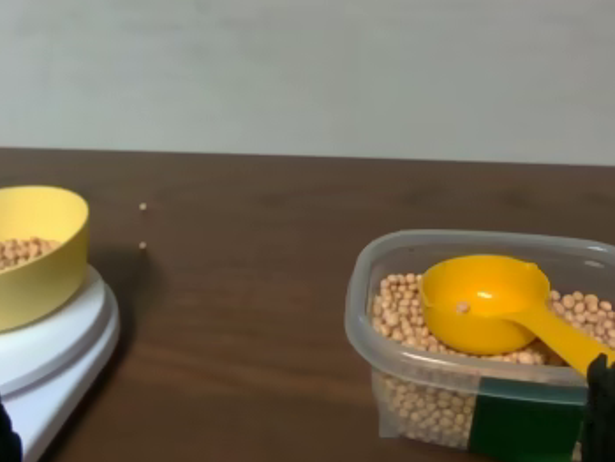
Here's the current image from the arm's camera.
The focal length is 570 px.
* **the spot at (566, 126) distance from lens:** 57 centimetres
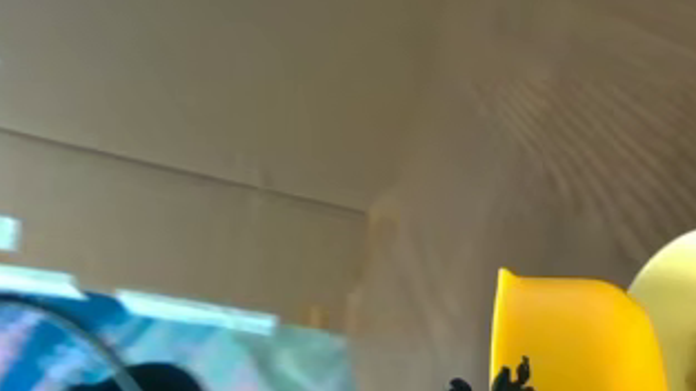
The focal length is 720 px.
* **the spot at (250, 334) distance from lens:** 118 centimetres
